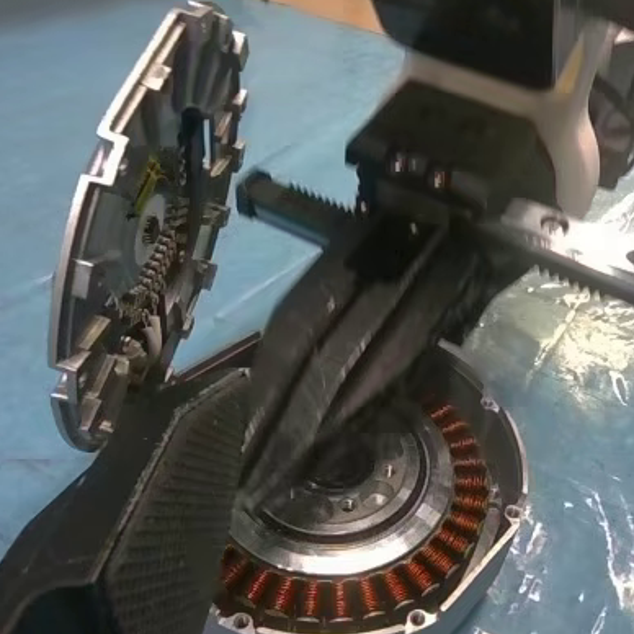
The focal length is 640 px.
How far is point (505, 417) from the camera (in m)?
0.164
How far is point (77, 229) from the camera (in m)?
0.098
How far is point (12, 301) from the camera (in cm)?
23.3
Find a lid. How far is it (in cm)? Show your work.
Pixel: (151, 201)
Opposite edges: (90, 449), (201, 4)
Apparent size = sqrt((201 - 90)**2 + (449 - 4)**2) = 459 px
Actual size ~ 8.3 cm
Distance from the camera = focal length * actual size / apparent size = 640 * 8.3 / 459 = 11.6 cm
